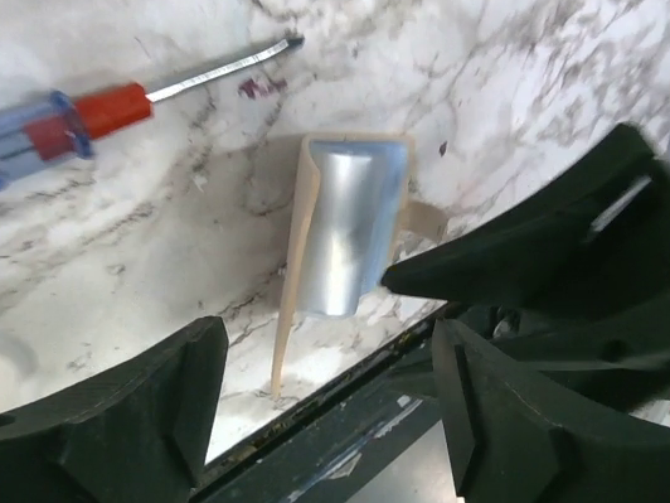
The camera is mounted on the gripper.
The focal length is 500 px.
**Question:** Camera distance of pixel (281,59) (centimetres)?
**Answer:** around 22.5 centimetres

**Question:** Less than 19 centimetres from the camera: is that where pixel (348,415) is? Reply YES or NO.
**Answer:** NO

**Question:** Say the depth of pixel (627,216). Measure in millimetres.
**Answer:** around 208 millimetres

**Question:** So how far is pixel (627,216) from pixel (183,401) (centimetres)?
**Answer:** around 19.3 centimetres

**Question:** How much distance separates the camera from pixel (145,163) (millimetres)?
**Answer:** around 204 millimetres

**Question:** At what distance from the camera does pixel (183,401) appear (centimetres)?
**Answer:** around 11.2 centimetres

